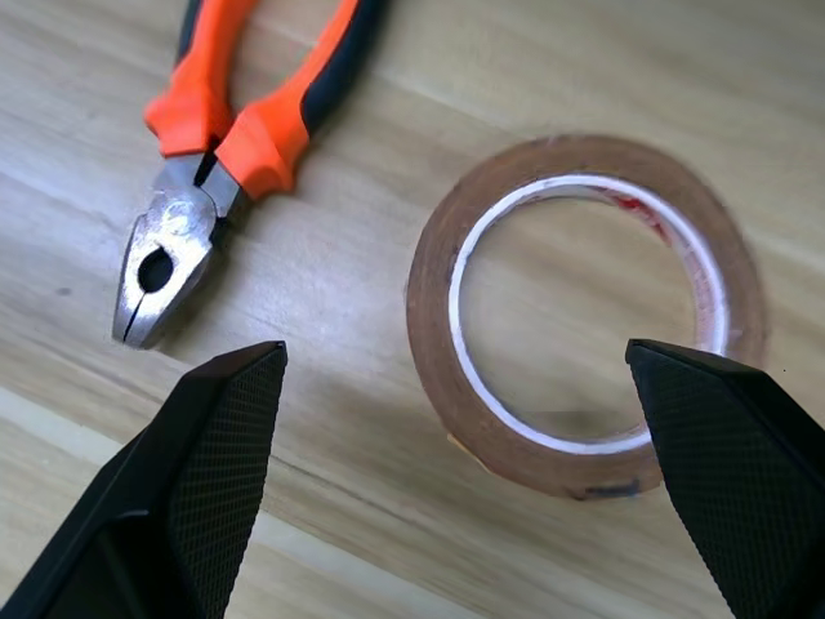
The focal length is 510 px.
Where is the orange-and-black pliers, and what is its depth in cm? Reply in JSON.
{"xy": [227, 160], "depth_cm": 13.9}
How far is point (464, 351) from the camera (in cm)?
14.4
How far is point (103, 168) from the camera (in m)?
0.153
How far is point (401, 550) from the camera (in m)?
0.144
